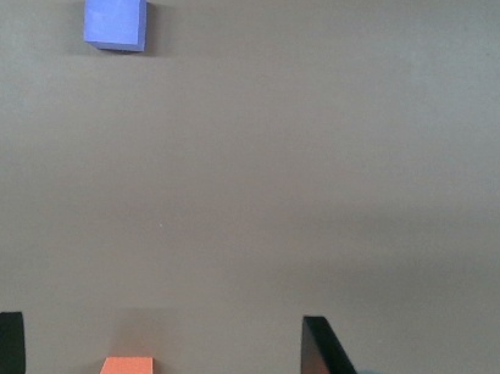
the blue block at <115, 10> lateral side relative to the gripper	Left.
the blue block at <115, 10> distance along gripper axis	0.371 metres.
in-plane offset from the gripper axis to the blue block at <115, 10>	Left by 0.076 metres; up by 0.173 metres.
